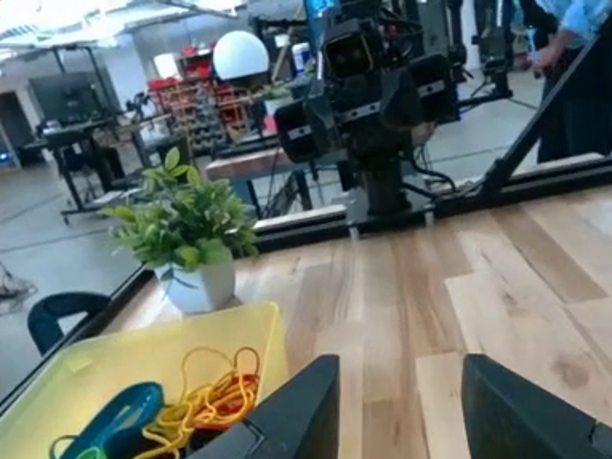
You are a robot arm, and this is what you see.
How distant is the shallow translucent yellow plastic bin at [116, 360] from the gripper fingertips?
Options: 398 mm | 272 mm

398 mm

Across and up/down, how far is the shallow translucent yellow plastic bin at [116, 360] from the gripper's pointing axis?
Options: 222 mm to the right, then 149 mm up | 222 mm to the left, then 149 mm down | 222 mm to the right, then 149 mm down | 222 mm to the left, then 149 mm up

222 mm to the left, then 149 mm down

